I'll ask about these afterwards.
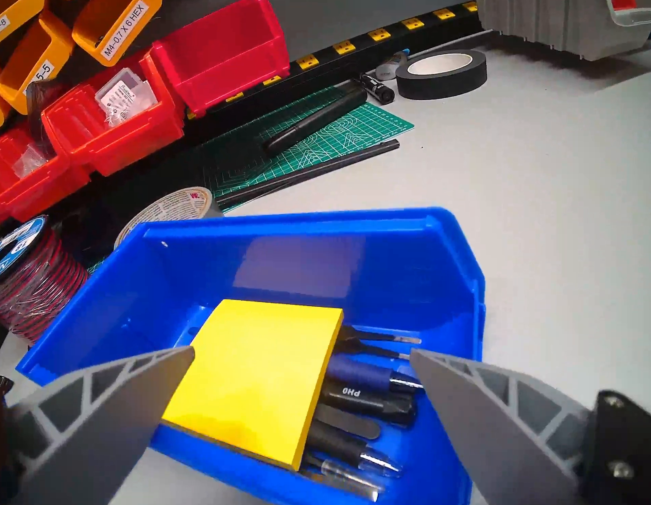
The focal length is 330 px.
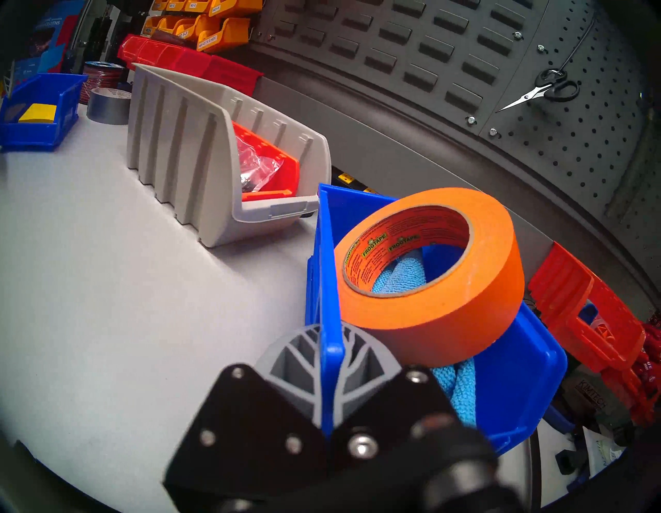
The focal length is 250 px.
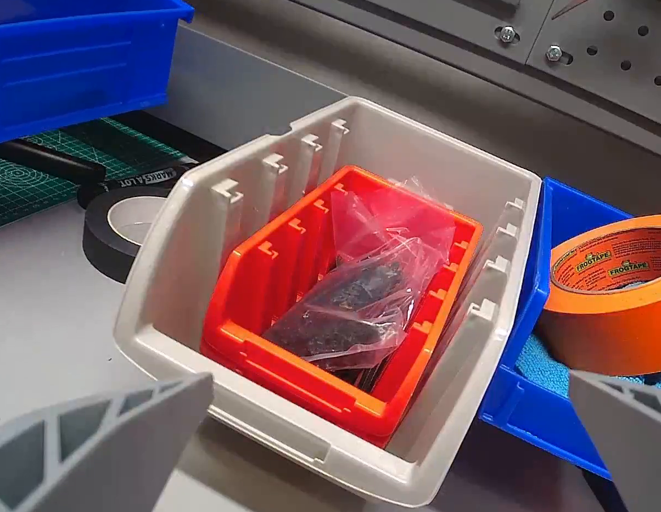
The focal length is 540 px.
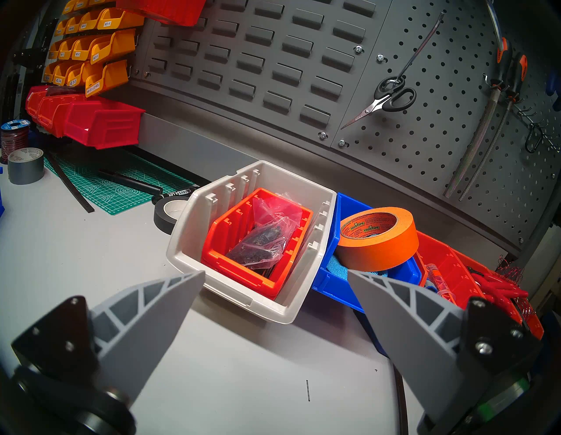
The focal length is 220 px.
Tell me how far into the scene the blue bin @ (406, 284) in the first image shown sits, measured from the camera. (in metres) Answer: 0.146 m
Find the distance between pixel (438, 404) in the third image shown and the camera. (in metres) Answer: 0.226 m
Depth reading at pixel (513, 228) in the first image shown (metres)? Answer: 0.206 m
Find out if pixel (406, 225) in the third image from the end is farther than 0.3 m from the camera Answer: No
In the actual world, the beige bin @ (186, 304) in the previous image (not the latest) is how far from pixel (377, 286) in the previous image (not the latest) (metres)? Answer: 0.104 m
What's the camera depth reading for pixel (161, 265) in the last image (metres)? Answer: 0.305 m
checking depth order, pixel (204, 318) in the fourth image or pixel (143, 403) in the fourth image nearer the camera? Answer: Pixel (143, 403) in the fourth image
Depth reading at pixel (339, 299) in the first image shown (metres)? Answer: 0.166 m
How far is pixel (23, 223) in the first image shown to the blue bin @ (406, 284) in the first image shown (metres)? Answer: 0.347 m
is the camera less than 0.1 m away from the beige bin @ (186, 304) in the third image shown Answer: No
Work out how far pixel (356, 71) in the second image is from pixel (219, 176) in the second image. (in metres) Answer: 0.348 m
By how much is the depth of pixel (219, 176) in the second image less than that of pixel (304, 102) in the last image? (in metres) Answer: 0.169 m
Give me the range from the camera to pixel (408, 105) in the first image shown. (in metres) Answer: 0.390 m
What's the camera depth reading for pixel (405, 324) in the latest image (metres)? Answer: 0.066 m
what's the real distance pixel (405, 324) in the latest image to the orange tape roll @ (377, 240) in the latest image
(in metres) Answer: 0.188 m
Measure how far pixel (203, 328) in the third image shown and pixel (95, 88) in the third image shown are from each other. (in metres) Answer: 0.194 m
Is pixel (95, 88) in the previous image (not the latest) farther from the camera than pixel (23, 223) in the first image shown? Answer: Yes
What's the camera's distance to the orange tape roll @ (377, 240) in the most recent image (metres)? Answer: 0.239 m
